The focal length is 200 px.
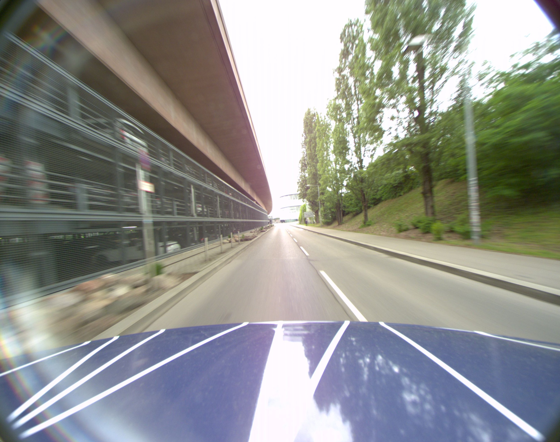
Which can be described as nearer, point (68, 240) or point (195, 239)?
point (68, 240)

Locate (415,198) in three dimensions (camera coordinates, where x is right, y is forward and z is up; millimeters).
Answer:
(14052, 20507, 2628)

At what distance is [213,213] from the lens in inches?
663

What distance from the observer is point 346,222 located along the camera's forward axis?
31646mm

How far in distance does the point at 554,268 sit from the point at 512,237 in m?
4.65

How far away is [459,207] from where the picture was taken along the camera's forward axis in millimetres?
13574

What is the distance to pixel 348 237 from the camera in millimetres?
15504

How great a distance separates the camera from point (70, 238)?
525 centimetres

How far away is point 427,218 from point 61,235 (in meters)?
16.7

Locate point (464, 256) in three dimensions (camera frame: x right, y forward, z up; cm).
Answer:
(644, 692, -116)

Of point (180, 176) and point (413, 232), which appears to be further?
point (413, 232)

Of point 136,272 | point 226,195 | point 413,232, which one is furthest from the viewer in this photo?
point 226,195

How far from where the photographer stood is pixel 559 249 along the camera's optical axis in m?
6.59

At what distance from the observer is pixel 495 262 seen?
5.83 metres

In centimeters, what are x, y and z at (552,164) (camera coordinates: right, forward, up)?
(1218, 884, 264)

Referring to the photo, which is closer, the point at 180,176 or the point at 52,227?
the point at 52,227

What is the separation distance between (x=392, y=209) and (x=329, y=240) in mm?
11574

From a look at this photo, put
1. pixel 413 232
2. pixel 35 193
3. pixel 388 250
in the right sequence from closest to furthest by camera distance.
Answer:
pixel 35 193, pixel 388 250, pixel 413 232

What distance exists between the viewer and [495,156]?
8.92 metres

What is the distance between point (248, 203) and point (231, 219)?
40.4 ft

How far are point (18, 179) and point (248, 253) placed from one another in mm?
7998

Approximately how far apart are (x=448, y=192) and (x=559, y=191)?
813cm

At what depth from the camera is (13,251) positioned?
4087mm
